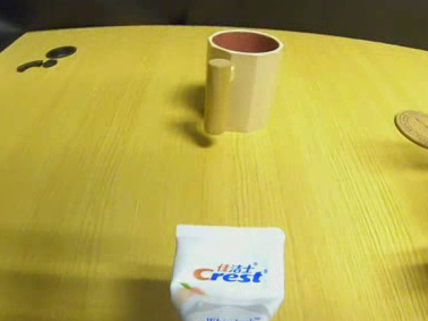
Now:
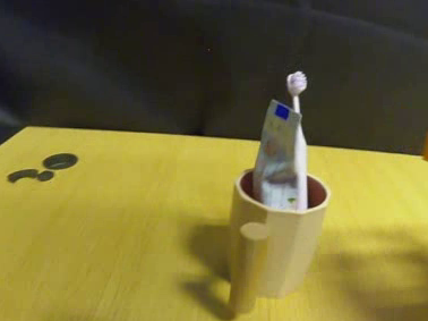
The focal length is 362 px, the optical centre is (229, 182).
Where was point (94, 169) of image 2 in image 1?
[91, 54]
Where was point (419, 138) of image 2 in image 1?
[374, 25]
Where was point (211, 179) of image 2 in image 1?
[192, 54]
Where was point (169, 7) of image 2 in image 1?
out of view
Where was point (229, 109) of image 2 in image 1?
[206, 2]
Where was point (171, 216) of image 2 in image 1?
[160, 82]
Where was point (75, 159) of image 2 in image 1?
[74, 49]
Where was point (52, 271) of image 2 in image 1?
[68, 125]
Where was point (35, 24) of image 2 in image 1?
out of view
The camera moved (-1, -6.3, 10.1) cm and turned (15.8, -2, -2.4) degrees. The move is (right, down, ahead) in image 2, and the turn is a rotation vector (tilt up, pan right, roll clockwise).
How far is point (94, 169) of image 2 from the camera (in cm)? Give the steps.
Same point in image 1: (91, 54)
Lens distortion: too large to triangulate
Estimated depth ≈ 45.4 cm
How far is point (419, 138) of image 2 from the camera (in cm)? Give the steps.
Same point in image 1: (374, 25)
Lens distortion: too large to triangulate
Estimated depth ≈ 56.1 cm
